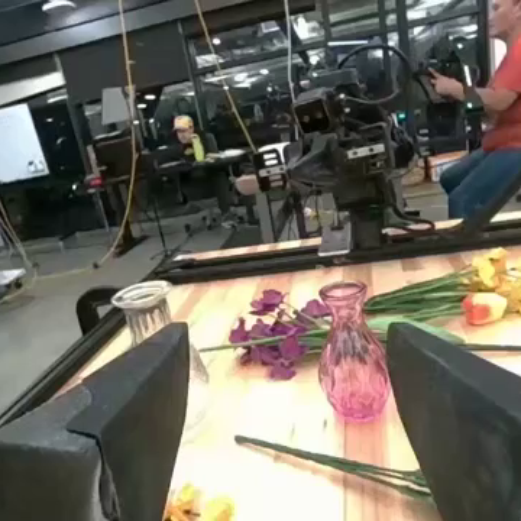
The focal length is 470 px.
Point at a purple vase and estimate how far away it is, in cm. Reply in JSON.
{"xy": [353, 371], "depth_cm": 37.1}
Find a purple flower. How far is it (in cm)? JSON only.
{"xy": [267, 303], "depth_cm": 56.7}
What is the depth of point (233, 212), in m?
4.54
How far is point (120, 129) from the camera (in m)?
4.42
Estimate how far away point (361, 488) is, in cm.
32.0
